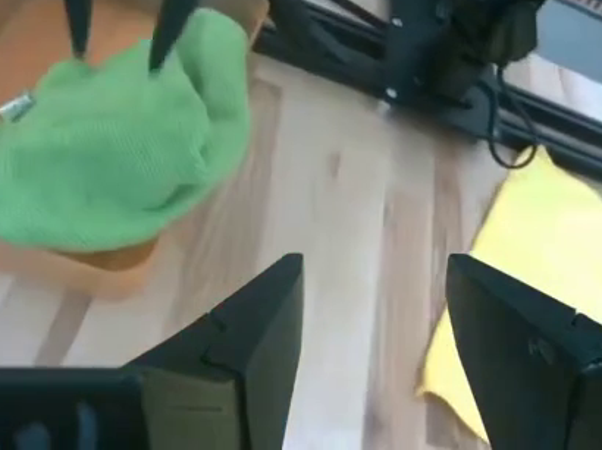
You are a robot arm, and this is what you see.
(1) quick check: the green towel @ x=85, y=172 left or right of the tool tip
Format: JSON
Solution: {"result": "left"}
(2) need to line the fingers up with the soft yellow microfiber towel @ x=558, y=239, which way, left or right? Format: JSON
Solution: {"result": "right"}
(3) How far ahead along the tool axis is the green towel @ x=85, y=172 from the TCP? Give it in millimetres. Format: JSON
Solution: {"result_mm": 128}
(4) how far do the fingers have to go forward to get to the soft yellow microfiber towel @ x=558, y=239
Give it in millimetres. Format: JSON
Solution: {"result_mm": 300}
